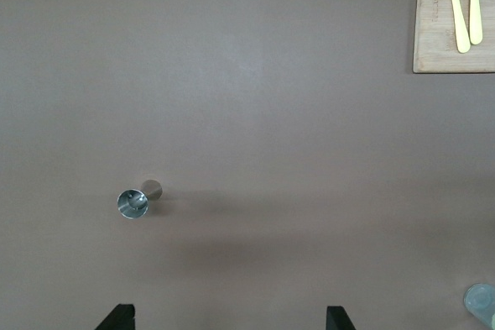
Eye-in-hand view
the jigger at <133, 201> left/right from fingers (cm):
left: 18
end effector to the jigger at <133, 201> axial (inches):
14
